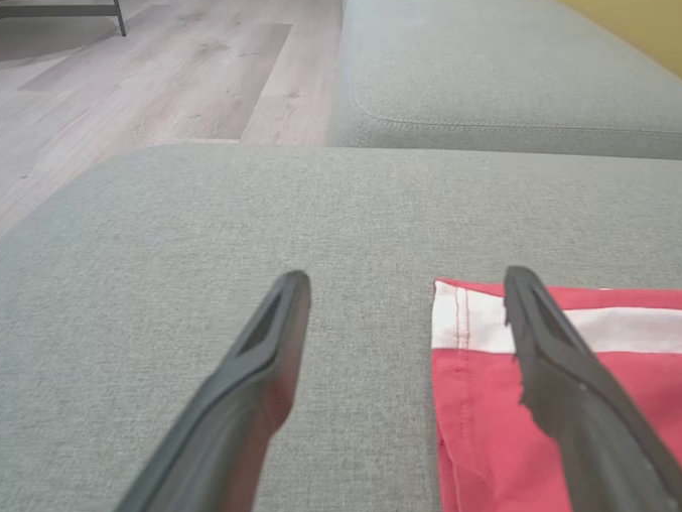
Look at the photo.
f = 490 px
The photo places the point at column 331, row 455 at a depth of 8.2 in.
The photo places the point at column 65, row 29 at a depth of 82.6 in.
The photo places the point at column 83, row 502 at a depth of 8.0 in.
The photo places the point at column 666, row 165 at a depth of 16.5 in.
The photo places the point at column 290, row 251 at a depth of 12.4 in.
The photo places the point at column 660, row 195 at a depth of 14.2 in.
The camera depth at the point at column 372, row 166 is 16.4 in.
